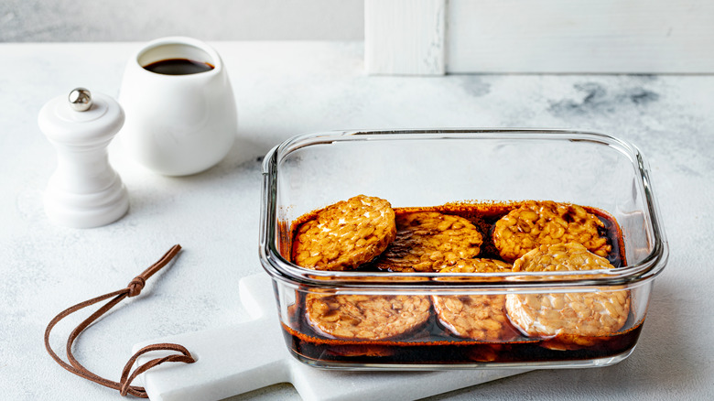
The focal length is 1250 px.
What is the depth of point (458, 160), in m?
0.73
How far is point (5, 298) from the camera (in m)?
0.71
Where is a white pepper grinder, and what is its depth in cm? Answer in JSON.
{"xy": [83, 159], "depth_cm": 74.0}
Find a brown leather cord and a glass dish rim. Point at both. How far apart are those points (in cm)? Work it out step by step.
Brown leather cord: pixel (102, 310), depth ≈ 69.7 cm
Glass dish rim: pixel (465, 279), depth ≈ 59.2 cm
Offset across the image ≈ 19.6 cm
Depth offset = 69.7 - 59.2 = 10.5 cm
Distance = √(offset across the image² + depth offset²) = √(19.6² + 10.5²) = 22.2 cm
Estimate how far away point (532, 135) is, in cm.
70.9
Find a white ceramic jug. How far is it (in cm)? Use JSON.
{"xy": [178, 108], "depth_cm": 76.0}
